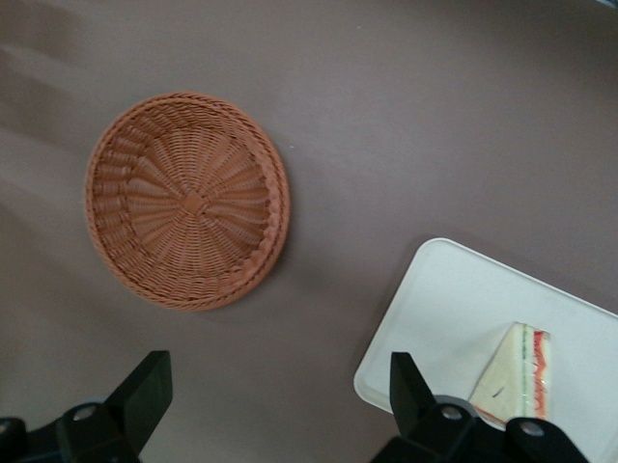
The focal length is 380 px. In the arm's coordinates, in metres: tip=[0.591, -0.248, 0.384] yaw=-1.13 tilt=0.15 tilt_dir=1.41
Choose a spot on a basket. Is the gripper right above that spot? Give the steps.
Basket: pixel (187, 198)
Where the gripper would land: (334, 251)
Error right in the image ≈ -0.213 m
Error up in the image ≈ 0.078 m
Image right, in the arm's axes = (cos(yaw), sin(yaw)) = (cos(-1.13), sin(-1.13)) = (0.427, -0.904)
Image up, in the arm's axes = (-sin(yaw), cos(yaw)) = (0.904, 0.427)
Move = error right * image right + error up * image up = -0.213 * (0.427, -0.904) + 0.078 * (0.904, 0.427) = (-0.020, 0.226) m
New position = tip + move = (0.591, -0.248) + (-0.020, 0.226) = (0.571, -0.022) m
Distance to move = sqrt((-0.020)^2 + 0.226^2) = 0.227 m
Lined up (within 0.02 m)? 0.227 >= 0.02, so no
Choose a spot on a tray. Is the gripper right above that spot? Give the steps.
Tray: pixel (454, 310)
Where the gripper would land: (334, 251)
Error right in the image ≈ 0.170 m
Error up in the image ≈ -0.083 m
Image right, in the arm's axes = (cos(yaw), sin(yaw)) = (cos(-1.13), sin(-1.13)) = (0.427, -0.904)
Image up, in the arm's axes = (-sin(yaw), cos(yaw)) = (0.904, 0.427)
Move = error right * image right + error up * image up = 0.170 * (0.427, -0.904) + (-0.083) * (0.904, 0.427) = (-0.002, -0.189) m
New position = tip + move = (0.591, -0.248) + (-0.002, -0.189) = (0.589, -0.437) m
Distance to move = sqrt((-0.002)^2 + (-0.189)^2) = 0.189 m
Lined up (within 0.02 m)? 0.189 >= 0.02, so no
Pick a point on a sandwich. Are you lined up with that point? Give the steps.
Sandwich: pixel (517, 380)
Where the gripper would land: (334, 251)
Error right in the image ≈ 0.240 m
Error up in the image ≈ -0.163 m
Image right, in the arm's axes = (cos(yaw), sin(yaw)) = (cos(-1.13), sin(-1.13)) = (0.427, -0.904)
Image up, in the arm's axes = (-sin(yaw), cos(yaw)) = (0.904, 0.427)
Move = error right * image right + error up * image up = 0.240 * (0.427, -0.904) + (-0.163) * (0.904, 0.427) = (-0.045, -0.287) m
New position = tip + move = (0.591, -0.248) + (-0.045, -0.287) = (0.546, -0.535) m
Distance to move = sqrt((-0.045)^2 + (-0.287)^2) = 0.291 m
Lined up (within 0.02 m)? 0.291 >= 0.02, so no
